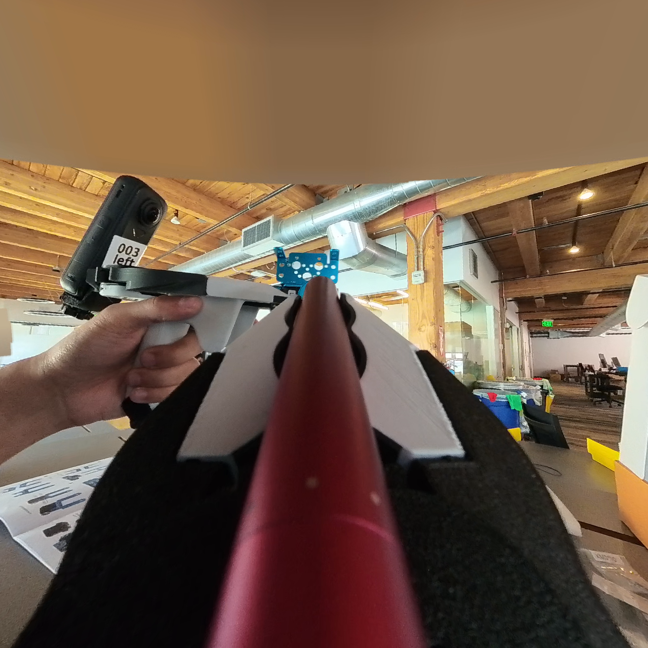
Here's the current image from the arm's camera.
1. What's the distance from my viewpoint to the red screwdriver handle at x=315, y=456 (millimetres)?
53
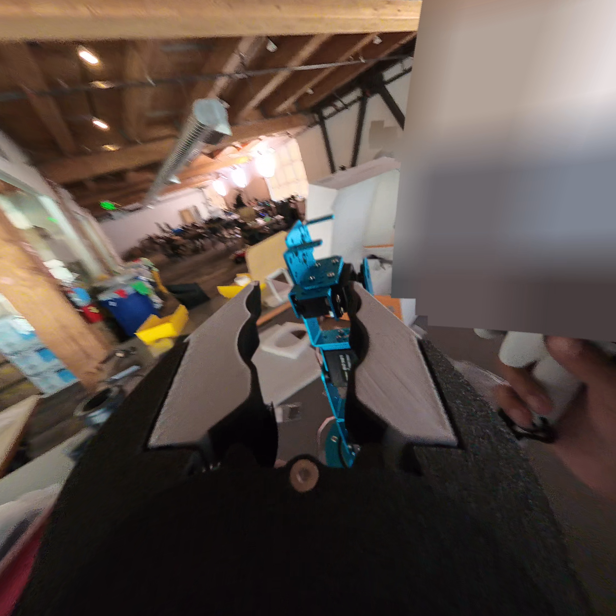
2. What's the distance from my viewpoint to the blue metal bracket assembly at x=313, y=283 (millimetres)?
173
